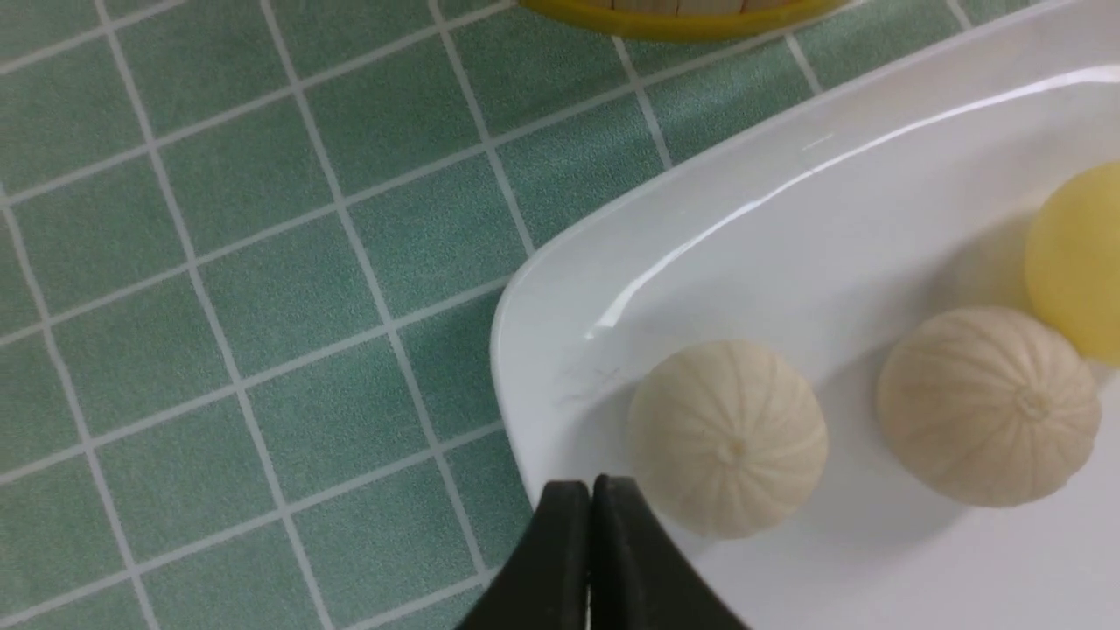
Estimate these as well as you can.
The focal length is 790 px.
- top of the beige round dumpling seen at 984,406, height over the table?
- 46 millimetres
